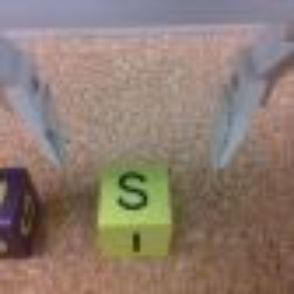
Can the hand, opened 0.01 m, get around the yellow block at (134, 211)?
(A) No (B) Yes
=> (A)
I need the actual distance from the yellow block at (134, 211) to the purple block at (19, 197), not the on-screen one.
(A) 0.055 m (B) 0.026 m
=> (A)
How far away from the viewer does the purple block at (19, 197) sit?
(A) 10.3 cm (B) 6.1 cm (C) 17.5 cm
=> (C)
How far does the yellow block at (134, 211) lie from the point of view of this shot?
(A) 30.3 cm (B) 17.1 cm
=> (B)
